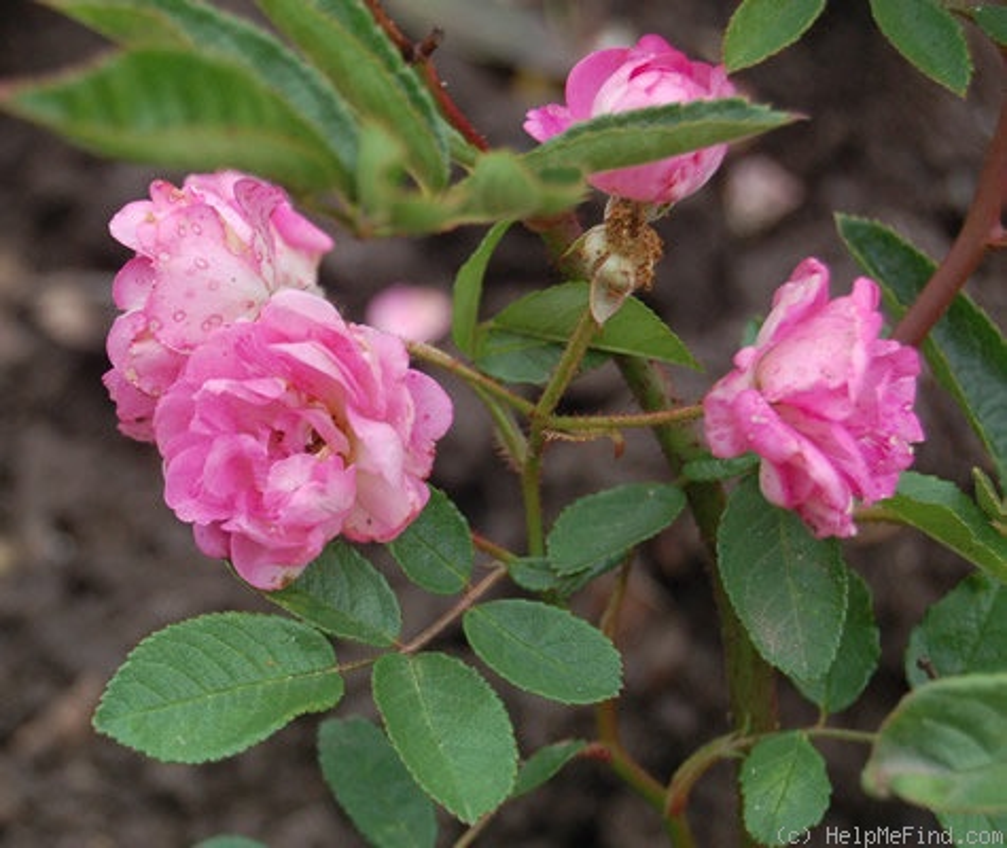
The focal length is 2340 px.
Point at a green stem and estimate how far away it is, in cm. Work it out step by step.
Position in the image: (543, 425)
Edges: (528, 552), (586, 310)
Size in pixels = √((586 − 528)² + (552 − 310)²) = 249 px
Real size ≈ 4.3 cm
Distance from the camera = focal length × real size ÷ size in pixels = 2340 × 4.3 ÷ 249 = 40.4 cm
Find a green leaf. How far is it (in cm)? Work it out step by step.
Position in the image: (651, 134)
Edges: (522, 157), (789, 115)
Size in pixels = √((789 − 522)² + (157 − 115)²) = 270 px
Real size ≈ 3.9 cm
Distance from the camera = focal length × real size ÷ size in pixels = 2340 × 3.9 ÷ 270 = 33.8 cm
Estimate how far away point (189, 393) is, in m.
0.387
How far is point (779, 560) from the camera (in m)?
0.415
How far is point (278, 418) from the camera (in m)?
0.391
